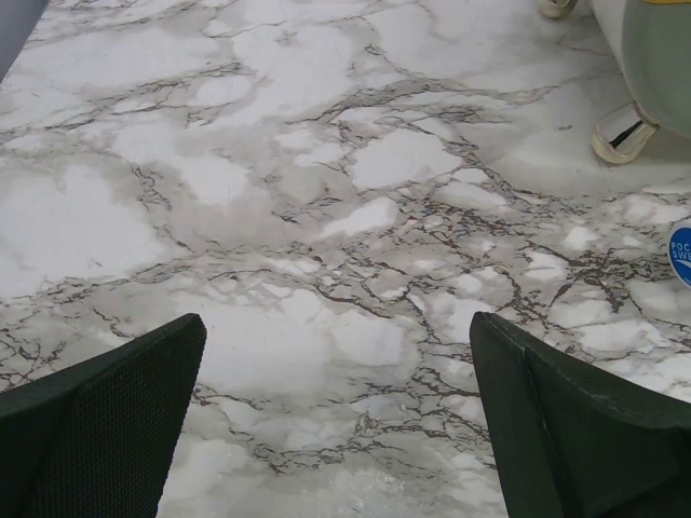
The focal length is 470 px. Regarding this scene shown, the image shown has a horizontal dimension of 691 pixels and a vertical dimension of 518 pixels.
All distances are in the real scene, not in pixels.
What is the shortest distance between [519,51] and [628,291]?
0.169 meters

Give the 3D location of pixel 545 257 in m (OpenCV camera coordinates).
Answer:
(0.093, -0.001, 0.214)

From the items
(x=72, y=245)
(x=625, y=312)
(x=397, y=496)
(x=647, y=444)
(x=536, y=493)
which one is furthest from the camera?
(x=72, y=245)

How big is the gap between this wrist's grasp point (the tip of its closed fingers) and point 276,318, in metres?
0.069

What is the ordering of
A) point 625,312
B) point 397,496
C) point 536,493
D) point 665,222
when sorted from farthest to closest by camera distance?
point 665,222 > point 625,312 > point 397,496 > point 536,493

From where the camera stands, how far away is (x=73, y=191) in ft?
0.862

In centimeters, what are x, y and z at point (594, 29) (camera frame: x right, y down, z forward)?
(15.8, -14.6, 29.2)

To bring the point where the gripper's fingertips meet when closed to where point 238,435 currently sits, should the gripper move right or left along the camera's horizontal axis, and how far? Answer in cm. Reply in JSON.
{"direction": "left", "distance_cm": 4.0}

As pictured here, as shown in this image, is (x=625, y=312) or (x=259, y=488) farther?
(x=625, y=312)

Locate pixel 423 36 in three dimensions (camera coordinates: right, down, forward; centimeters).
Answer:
(5.1, -14.5, 30.4)

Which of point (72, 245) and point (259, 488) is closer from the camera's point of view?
point (259, 488)

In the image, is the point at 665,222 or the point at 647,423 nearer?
the point at 647,423

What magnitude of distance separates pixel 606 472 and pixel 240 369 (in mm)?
157

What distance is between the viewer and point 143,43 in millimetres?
328

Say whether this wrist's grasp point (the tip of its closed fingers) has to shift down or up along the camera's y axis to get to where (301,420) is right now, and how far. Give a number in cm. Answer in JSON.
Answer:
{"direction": "down", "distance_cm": 4.4}

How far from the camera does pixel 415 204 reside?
237mm

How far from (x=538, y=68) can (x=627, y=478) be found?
0.885 ft

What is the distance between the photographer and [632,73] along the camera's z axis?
17.8cm

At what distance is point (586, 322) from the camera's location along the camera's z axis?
0.645 ft

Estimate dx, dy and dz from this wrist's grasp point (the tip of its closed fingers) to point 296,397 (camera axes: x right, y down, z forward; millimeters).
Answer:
(-17, 37, 43)

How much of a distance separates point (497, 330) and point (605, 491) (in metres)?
0.056

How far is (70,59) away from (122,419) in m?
0.318

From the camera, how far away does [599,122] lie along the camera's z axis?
23.0 cm

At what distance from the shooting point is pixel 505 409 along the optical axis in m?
0.117

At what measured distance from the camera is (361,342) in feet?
0.663

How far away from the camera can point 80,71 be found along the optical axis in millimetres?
319

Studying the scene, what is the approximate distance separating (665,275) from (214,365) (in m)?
0.204
